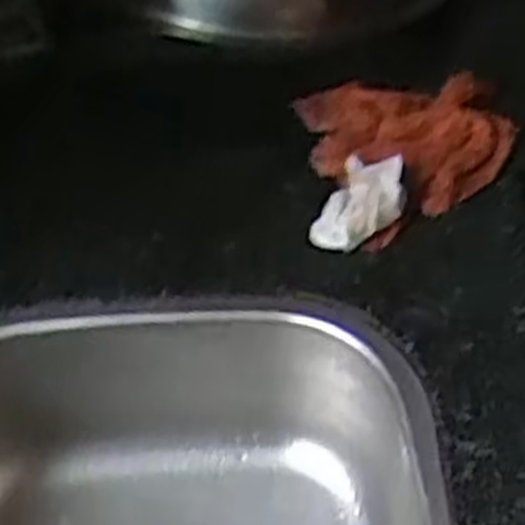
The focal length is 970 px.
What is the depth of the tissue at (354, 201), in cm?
66.7
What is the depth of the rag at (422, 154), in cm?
70.7
